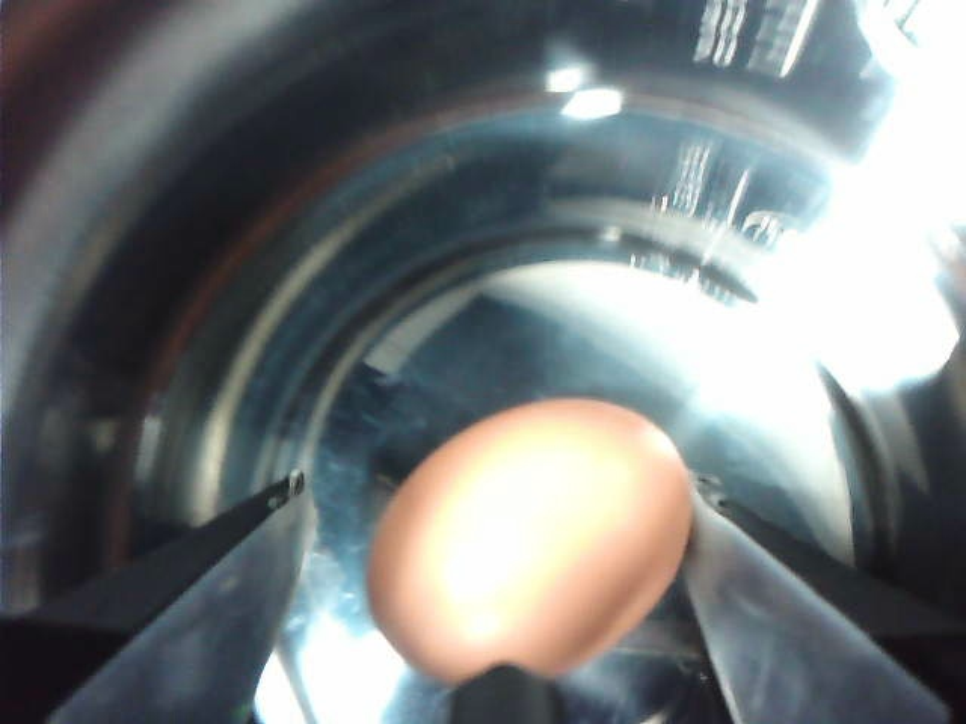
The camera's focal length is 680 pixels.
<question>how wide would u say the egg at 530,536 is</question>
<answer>Looks like 4.0cm.</answer>
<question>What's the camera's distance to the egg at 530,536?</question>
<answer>Roughly 9.8cm from the viewpoint.</answer>
